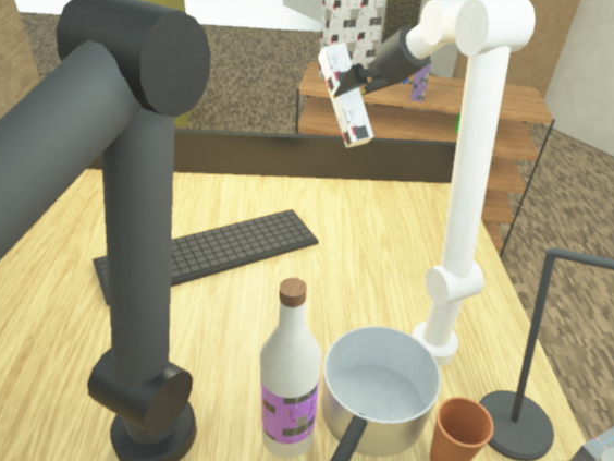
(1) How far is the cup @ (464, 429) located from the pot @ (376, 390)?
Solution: It's about 0.151 meters.
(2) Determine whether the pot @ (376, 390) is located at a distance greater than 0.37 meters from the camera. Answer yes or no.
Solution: yes
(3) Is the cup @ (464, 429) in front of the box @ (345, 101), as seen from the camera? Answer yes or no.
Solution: yes
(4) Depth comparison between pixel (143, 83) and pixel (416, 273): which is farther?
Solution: The more distant is pixel (416, 273).
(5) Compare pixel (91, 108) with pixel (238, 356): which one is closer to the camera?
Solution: Pixel (91, 108) is closer to the camera.
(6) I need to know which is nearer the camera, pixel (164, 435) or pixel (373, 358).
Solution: Pixel (164, 435) is the nearer one.
